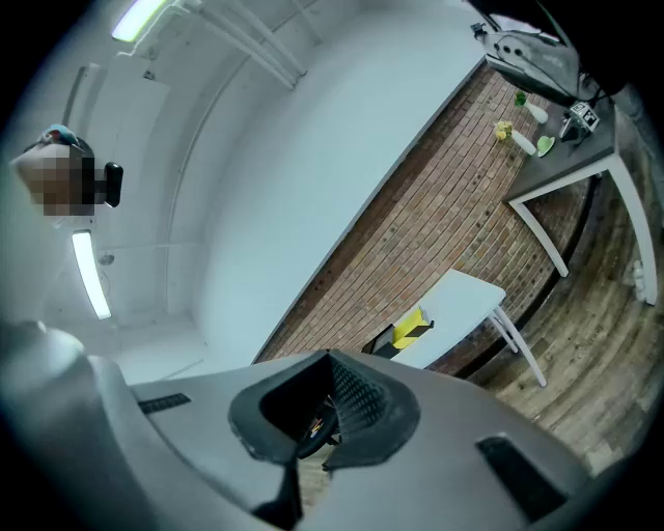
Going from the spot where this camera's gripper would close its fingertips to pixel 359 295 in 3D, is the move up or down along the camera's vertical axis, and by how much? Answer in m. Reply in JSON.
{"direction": "down", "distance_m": 0.127}

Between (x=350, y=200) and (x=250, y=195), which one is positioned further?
(x=250, y=195)

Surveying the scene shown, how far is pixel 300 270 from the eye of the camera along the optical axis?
114.6cm

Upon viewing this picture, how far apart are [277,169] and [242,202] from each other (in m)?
0.499

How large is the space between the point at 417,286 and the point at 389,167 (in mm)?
771

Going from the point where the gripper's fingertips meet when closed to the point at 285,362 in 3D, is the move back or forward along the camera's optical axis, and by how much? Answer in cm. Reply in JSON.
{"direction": "back", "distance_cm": 2.3}

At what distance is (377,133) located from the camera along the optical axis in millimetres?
804

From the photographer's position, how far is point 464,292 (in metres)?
0.545

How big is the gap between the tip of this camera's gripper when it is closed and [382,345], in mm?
697

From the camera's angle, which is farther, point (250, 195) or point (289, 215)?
point (250, 195)

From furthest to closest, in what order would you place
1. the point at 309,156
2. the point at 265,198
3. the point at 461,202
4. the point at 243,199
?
the point at 243,199
the point at 265,198
the point at 309,156
the point at 461,202

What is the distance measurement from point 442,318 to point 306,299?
3.355 feet

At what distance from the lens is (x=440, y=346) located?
45.0 cm

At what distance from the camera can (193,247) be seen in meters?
1.700

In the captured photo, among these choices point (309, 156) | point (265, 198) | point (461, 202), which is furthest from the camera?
point (265, 198)

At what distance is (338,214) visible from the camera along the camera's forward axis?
98.0 centimetres

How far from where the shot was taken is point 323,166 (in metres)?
0.980

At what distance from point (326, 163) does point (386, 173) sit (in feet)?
1.392

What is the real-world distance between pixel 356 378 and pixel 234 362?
2.515m

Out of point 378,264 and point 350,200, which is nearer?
point 350,200

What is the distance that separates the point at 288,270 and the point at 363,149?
3.284 feet

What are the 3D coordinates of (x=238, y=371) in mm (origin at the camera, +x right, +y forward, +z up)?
(-50, 67, -54)

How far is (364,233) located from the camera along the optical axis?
3.486 feet

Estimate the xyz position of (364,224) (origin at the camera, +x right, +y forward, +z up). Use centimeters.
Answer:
(22.3, 105.4, 32.0)

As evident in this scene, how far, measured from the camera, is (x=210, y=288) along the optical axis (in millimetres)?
1777

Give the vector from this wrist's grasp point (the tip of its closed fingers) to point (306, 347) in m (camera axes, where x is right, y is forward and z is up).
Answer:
(-0.240, 1.291, -0.685)

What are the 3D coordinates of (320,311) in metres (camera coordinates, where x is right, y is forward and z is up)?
(-0.105, 1.286, -0.344)
